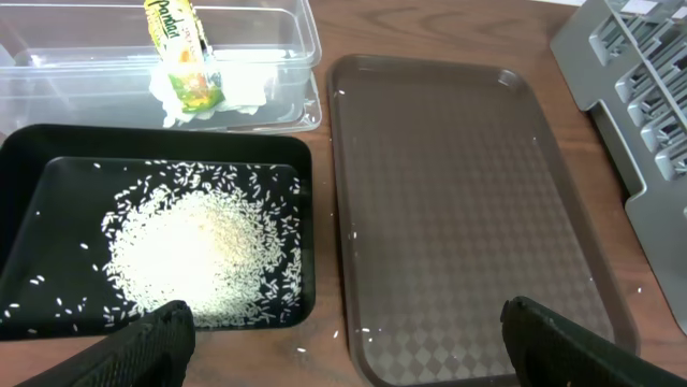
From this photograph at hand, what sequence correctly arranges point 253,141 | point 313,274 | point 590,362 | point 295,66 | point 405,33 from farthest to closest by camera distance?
point 405,33 → point 253,141 → point 295,66 → point 313,274 → point 590,362

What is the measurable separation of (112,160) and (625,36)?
641mm

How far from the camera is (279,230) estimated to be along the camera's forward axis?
34.9 cm

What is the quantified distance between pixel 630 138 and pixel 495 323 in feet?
1.022

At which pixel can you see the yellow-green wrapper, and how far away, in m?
(180,48), 0.346 m

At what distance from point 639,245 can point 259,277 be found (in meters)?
0.451

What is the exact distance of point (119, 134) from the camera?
0.332m

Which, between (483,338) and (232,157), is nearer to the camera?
(483,338)

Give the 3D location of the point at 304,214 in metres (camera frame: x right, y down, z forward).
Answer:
(-0.043, 0.021, 0.359)

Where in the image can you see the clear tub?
(64, 70)

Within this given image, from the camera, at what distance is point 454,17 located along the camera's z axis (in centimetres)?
57.0

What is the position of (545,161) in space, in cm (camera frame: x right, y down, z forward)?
(26.3, -4.3, 45.6)

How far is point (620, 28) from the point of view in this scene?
1.515ft

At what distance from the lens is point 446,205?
39.8 centimetres

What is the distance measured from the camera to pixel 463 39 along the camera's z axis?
21.57 inches

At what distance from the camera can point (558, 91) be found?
20.92 inches

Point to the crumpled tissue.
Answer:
(246,91)

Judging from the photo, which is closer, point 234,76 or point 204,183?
point 234,76

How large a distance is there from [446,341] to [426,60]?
1.188 ft

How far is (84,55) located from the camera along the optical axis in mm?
399
